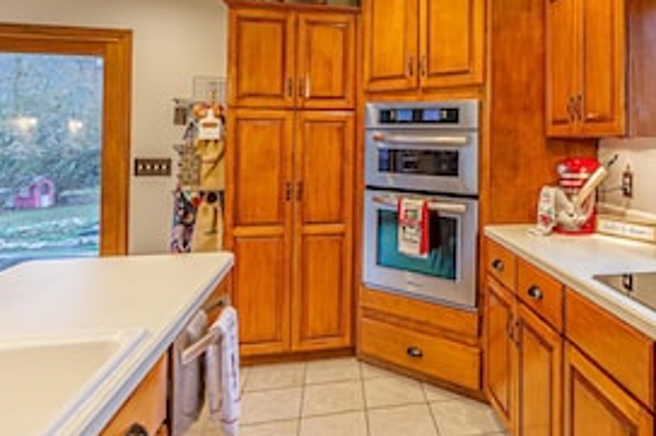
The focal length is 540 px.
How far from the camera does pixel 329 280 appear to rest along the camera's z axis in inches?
129

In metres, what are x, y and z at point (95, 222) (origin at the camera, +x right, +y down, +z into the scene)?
(-1.39, -0.04, 3.94)

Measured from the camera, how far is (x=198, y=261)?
1993 millimetres

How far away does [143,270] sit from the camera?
1876 mm

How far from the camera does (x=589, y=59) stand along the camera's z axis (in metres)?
1.95

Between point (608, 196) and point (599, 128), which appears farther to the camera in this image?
point (608, 196)

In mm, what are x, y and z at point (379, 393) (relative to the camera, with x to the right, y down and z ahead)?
(313, 839, 2908)

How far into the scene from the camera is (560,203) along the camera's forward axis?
7.29 ft

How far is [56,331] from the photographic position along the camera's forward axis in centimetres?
134

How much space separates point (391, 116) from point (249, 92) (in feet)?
2.74

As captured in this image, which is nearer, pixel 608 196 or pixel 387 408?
pixel 608 196

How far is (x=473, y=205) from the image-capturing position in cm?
251

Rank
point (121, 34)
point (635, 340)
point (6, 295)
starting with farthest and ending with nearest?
1. point (121, 34)
2. point (6, 295)
3. point (635, 340)

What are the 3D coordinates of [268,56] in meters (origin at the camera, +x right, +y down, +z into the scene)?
(-0.29, -0.94, 3.11)

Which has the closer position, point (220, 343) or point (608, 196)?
point (220, 343)

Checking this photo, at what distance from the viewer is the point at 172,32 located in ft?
12.3

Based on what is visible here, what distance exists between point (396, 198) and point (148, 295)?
155 cm

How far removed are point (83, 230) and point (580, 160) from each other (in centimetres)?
313

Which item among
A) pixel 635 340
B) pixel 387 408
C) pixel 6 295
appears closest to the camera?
pixel 635 340

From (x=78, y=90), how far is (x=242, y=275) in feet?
5.55

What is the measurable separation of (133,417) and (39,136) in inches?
123

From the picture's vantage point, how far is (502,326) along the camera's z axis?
7.44 feet

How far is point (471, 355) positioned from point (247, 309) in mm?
1287
